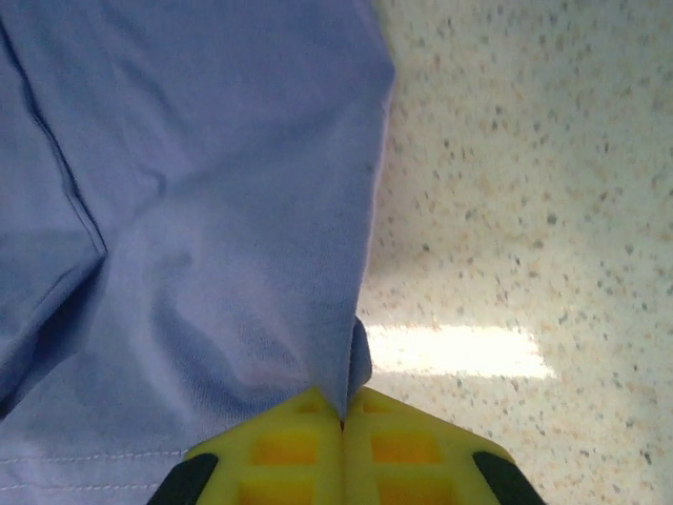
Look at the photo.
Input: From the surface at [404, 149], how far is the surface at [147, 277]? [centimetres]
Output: About 12.1 centimetres
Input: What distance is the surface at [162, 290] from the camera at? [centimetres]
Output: About 17.4 centimetres
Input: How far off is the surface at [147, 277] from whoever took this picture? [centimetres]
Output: About 17.8 centimetres
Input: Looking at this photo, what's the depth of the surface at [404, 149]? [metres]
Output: About 0.157 metres
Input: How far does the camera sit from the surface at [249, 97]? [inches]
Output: About 6.3 inches
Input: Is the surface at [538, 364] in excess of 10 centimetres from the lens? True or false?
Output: True
